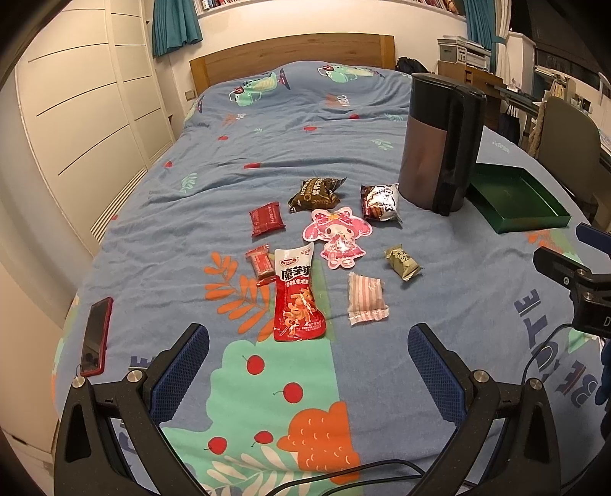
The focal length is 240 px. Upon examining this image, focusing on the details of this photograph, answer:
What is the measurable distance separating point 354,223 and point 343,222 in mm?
19

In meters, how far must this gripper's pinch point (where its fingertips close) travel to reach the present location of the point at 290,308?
0.147

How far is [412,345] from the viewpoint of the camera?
0.101 metres

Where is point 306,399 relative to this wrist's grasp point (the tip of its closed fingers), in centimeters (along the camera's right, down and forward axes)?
(0.0, 10.4, 6.9)

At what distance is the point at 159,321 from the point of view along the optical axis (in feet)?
0.921

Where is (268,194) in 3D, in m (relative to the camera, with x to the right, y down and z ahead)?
(-0.074, -0.121, 0.437)

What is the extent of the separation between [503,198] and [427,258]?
0.312m

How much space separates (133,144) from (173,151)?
51.9 centimetres

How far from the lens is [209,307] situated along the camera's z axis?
286mm

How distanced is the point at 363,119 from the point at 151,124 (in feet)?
4.531

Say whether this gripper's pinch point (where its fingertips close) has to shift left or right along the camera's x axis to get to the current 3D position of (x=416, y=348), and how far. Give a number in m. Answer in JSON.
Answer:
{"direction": "right", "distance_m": 0.052}

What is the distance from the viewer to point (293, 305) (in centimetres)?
27.6

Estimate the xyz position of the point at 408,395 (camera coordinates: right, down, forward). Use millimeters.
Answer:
(100, 135, 186)

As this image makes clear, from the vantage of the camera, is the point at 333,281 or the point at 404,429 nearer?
the point at 404,429

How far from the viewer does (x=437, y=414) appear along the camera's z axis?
0.166m

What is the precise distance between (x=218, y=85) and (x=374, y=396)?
5.561ft

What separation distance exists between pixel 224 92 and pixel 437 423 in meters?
1.616

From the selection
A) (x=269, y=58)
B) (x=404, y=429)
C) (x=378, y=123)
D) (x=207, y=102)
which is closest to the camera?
(x=404, y=429)

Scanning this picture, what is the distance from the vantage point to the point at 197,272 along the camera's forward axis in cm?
32.7

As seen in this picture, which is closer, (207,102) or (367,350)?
(367,350)

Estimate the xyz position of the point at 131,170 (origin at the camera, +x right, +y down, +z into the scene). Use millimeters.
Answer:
(-976, -485, 974)

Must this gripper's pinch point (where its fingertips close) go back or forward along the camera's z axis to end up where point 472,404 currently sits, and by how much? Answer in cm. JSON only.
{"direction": "back", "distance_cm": 8.3}

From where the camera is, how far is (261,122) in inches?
33.85

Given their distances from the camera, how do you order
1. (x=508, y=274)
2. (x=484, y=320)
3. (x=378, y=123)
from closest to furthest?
(x=484, y=320), (x=508, y=274), (x=378, y=123)

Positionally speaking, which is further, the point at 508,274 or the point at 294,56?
the point at 294,56

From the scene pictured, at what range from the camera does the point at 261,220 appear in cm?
37.1

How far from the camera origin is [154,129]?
1195mm
